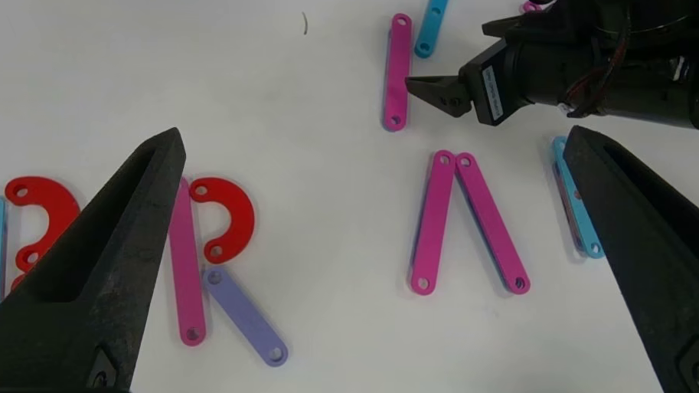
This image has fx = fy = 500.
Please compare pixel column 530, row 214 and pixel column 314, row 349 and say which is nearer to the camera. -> That's pixel column 314, row 349.
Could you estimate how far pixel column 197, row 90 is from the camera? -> Roughly 0.428 meters.
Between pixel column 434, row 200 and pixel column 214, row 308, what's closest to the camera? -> pixel column 214, row 308
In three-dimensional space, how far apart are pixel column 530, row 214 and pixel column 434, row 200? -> It's about 0.100 meters.
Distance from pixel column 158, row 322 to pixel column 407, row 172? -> Around 0.237 meters, point to point.
